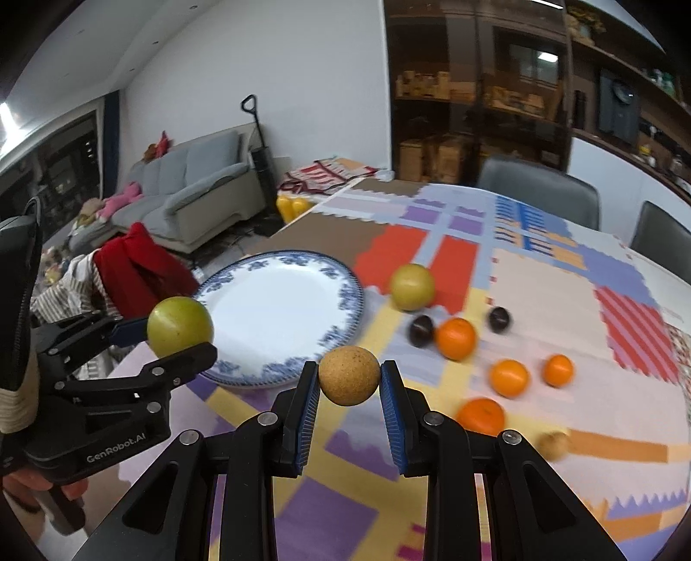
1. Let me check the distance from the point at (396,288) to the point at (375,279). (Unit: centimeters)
6.7 cm
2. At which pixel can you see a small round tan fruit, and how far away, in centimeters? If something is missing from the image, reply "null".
(349,375), 10.3 cm
